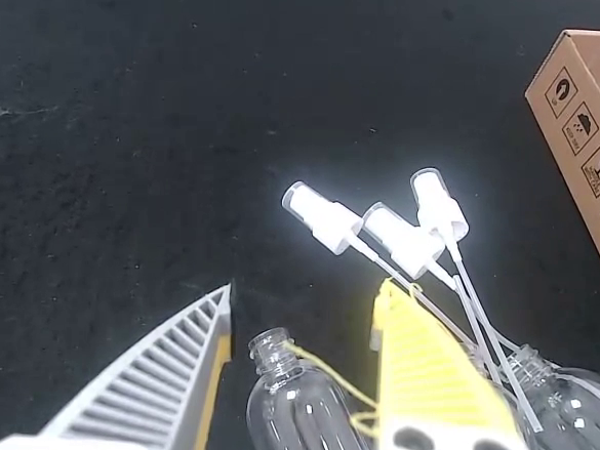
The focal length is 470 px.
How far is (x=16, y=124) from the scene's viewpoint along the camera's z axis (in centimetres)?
27.5

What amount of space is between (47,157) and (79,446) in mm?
236

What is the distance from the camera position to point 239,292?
0.235m

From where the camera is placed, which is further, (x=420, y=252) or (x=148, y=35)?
(x=148, y=35)

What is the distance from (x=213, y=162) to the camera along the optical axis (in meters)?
0.278

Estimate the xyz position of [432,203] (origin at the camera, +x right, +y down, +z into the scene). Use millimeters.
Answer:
(74, -12, 263)

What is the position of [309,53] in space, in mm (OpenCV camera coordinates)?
(7, -126, 343)

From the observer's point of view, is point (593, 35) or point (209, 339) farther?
point (593, 35)

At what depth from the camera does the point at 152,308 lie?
0.225 metres

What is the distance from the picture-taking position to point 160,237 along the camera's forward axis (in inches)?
9.69

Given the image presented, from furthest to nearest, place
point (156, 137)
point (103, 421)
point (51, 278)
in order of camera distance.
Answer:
point (156, 137) > point (51, 278) > point (103, 421)

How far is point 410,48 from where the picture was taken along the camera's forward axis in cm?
36.0

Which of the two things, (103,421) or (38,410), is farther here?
(38,410)

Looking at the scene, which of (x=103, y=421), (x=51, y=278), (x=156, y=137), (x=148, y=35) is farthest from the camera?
(x=148, y=35)

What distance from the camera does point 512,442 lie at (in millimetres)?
77

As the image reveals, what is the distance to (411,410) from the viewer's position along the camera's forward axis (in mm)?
88

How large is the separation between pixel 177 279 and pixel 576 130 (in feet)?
0.835

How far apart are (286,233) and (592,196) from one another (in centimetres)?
18.2

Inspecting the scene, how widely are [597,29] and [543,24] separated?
0.162ft

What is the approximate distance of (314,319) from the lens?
23.2 centimetres

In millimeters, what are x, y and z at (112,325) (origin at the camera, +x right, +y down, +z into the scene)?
(-89, 48, 218)

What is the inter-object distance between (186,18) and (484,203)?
251 millimetres

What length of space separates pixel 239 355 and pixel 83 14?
280mm
